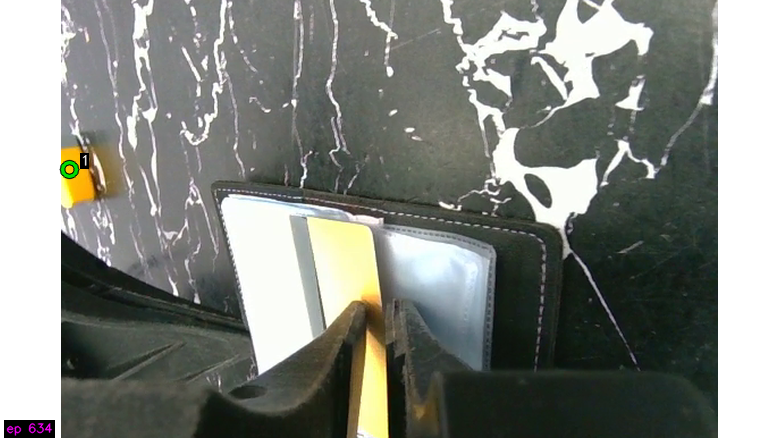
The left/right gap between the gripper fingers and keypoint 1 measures 24 centimeters left.
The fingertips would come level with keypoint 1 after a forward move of 18 centimeters.
